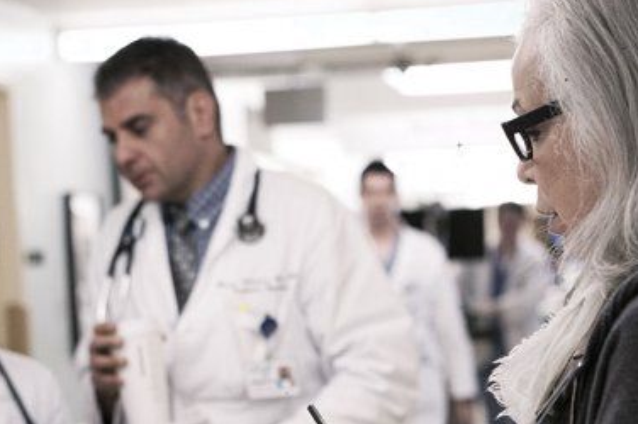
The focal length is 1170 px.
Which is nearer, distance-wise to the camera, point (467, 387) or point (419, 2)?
point (419, 2)

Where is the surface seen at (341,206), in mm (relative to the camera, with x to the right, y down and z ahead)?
(44, -11, 2301)

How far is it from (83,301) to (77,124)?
1804 millimetres

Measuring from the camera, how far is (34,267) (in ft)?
15.5

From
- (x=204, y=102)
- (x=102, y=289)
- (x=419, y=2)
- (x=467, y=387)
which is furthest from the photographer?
(x=467, y=387)

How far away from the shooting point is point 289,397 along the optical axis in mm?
2083

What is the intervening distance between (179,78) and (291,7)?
0.46 metres

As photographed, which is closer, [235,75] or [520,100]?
[520,100]

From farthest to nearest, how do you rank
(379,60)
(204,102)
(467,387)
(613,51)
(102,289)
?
(467,387)
(102,289)
(204,102)
(379,60)
(613,51)

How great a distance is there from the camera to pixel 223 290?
208 centimetres

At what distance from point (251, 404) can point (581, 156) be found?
1.19 meters

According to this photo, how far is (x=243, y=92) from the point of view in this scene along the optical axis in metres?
3.37

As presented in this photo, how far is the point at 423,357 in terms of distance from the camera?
4.53m

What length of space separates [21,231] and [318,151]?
159cm

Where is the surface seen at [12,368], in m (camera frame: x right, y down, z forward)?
(-0.64, 0.33, 2.40)

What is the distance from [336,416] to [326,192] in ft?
1.47

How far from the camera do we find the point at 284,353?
209 centimetres

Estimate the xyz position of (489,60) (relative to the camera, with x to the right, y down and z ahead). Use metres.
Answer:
(0.17, -0.15, 1.19)

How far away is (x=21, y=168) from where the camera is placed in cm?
443

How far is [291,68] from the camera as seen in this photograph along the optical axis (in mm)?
2256

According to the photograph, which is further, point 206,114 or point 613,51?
point 206,114

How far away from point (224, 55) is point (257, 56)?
0.74ft

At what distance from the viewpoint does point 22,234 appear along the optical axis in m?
4.54
